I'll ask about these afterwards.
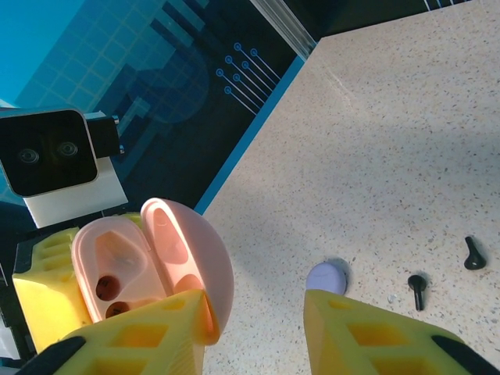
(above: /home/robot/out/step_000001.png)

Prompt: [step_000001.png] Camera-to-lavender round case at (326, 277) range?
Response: That's 13.9 inches.

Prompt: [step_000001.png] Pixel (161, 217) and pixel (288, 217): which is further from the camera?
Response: Pixel (288, 217), I'd say.

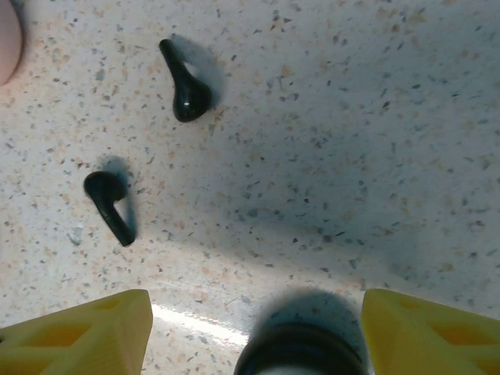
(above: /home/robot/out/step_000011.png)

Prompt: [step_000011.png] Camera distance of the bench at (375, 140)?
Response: Roughly 4.1 inches from the viewpoint.

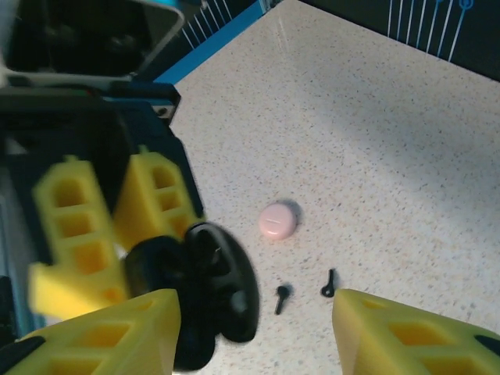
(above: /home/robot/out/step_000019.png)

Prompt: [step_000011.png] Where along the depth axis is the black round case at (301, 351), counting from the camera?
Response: Maybe 4.1 inches.

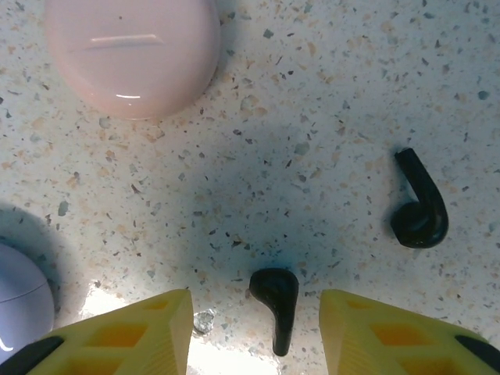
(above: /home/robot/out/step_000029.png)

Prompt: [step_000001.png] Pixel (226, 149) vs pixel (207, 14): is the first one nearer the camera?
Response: No

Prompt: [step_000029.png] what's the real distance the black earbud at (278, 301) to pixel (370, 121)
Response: They're about 2.6 inches apart.

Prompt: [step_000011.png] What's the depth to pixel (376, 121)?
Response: It's about 4.1 inches away.

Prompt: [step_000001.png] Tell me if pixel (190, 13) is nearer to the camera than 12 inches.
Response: No

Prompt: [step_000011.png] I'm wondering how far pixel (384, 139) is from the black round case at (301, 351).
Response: Roughly 3.1 inches in a straight line.

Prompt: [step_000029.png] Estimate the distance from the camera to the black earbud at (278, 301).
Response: I'd say 3.9 inches.

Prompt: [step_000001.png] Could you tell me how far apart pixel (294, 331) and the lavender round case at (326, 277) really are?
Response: Looks like 3.1 inches.

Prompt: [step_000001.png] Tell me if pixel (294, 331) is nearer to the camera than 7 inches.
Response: No

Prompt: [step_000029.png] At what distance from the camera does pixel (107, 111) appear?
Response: It's 3.5 inches away.

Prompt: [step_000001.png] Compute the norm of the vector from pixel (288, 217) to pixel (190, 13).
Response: Somewhere around 19.2 inches.

